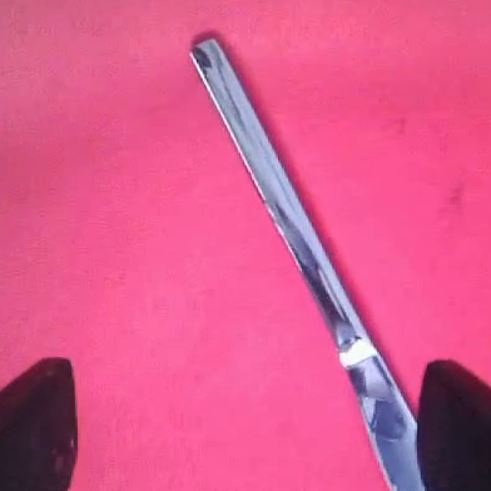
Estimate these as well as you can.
Operator: would 30 millimetres of forward travel leave the gripper short of the silver table knife
(yes/no)
Robot: yes
Operator: What lateral correction lines the TCP up with the silver table knife, in mm? Answer in a sentence.
Robot: My estimate is 45 millimetres right.
Operator: Which way in the onboard image, up or down, gets the tool pointing at the silver table knife? Tell me briefly.
Robot: Looks like down.
